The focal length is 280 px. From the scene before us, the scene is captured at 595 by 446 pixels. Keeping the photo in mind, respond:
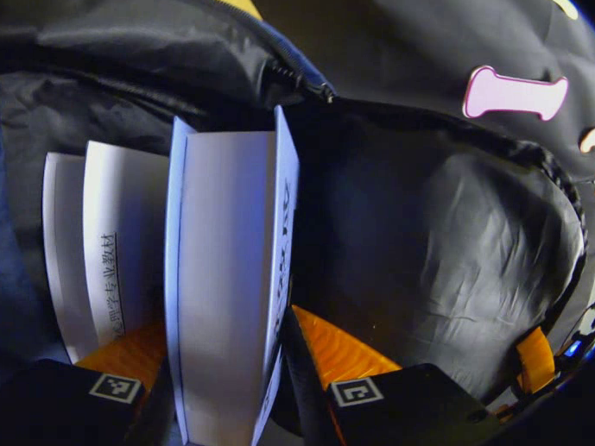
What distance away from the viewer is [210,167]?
7.6 centimetres

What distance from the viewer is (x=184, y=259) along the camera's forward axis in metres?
0.076

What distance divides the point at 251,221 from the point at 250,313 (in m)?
0.032

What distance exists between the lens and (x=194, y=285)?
7.6cm

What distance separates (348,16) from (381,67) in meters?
0.102

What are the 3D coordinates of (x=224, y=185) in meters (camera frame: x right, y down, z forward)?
(-0.021, -0.012, 0.076)

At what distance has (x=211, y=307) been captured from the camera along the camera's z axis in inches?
3.03

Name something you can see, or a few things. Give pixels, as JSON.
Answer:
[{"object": "white book", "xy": [104, 249]}]

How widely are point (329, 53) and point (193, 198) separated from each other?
0.386 metres

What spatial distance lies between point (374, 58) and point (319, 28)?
93mm

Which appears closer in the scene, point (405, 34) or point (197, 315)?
point (197, 315)

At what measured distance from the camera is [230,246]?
76mm

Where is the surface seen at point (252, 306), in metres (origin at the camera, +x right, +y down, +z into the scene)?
(-0.013, 0.029, 0.078)

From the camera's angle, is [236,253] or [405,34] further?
[405,34]

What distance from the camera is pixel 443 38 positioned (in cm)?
26.6

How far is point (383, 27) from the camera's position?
277mm

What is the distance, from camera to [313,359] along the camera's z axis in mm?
88

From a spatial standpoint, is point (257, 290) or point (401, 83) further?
point (401, 83)
